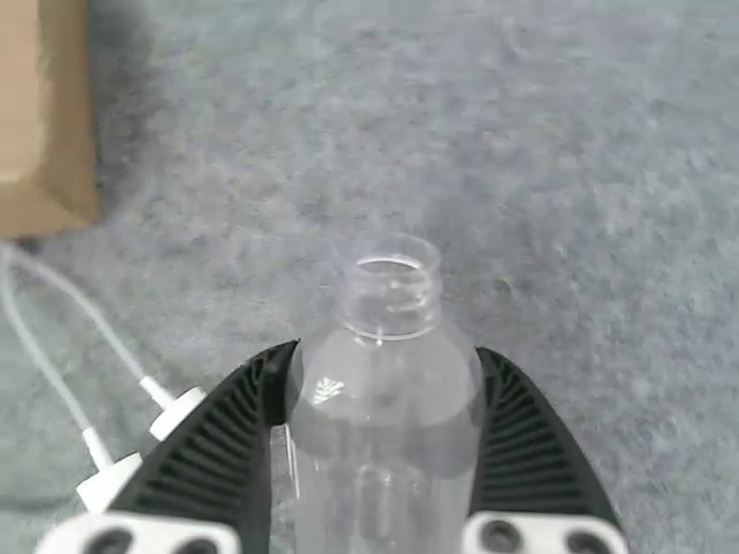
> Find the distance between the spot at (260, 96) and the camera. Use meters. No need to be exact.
The camera is 0.25 m from the spot at (260, 96).
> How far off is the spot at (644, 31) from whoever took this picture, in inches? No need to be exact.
11 in from the camera.
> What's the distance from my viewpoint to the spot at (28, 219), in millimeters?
Its depth is about 215 mm.
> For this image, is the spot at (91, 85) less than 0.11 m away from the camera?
No
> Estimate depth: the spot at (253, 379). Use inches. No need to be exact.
About 5 in.
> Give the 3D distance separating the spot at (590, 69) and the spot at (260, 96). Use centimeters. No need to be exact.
About 17 cm, straight-line.
